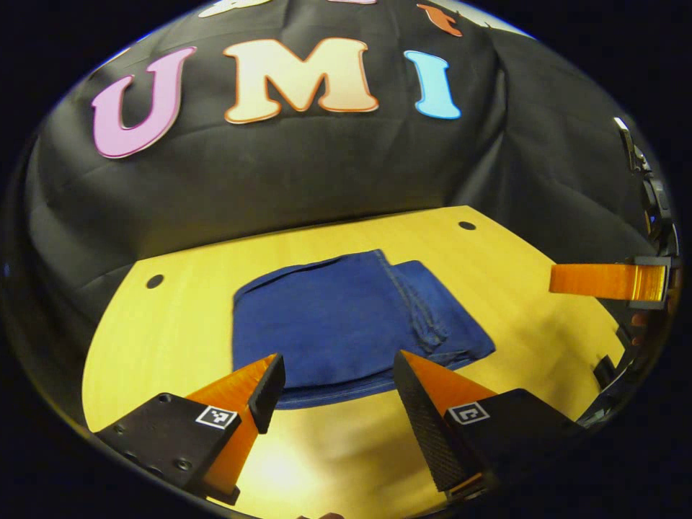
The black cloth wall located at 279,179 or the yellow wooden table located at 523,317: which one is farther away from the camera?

The black cloth wall sits farther back.

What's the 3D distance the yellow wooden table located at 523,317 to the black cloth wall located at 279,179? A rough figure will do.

Approximately 58cm.

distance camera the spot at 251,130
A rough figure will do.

38cm, roughly.

